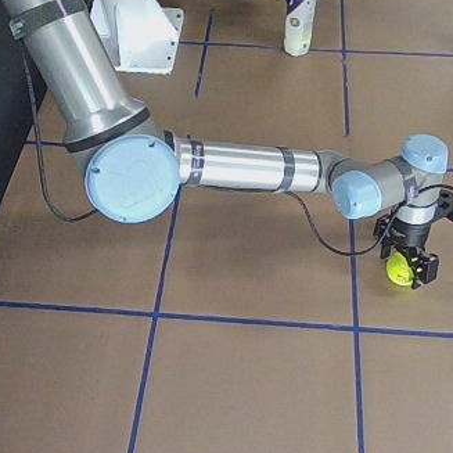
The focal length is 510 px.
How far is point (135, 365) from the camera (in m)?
0.97
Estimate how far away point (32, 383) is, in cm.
94.9
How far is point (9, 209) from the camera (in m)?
1.16
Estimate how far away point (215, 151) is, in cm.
83.9
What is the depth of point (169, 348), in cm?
98.3
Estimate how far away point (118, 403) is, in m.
0.93
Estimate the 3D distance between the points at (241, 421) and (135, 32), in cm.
98.5
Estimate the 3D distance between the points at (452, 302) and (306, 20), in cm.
78.3
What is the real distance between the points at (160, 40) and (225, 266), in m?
0.70
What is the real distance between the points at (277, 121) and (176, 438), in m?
0.75
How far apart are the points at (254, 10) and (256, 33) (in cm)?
11.1
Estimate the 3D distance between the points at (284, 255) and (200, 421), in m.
0.36
